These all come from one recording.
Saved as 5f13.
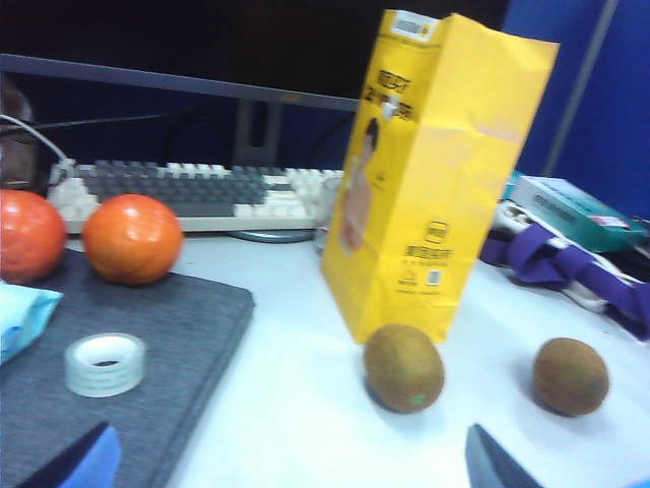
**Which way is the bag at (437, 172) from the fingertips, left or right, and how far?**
Right: 8.9 centimeters.

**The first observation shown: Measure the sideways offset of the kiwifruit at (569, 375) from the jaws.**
Right: 19.5 centimeters.

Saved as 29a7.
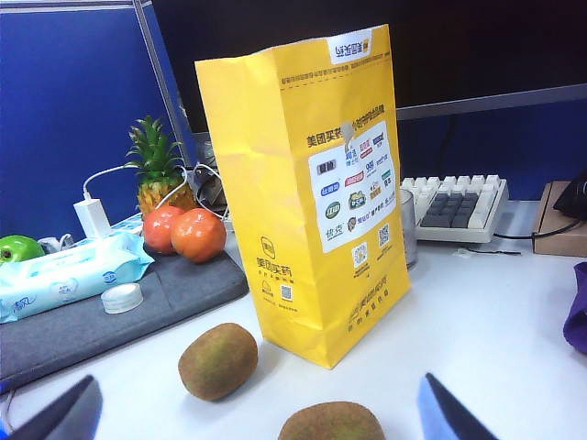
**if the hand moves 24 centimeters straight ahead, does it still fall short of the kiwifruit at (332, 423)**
No.

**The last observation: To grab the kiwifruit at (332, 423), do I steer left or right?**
Right.

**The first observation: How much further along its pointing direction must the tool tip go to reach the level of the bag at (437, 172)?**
28.5 centimeters.

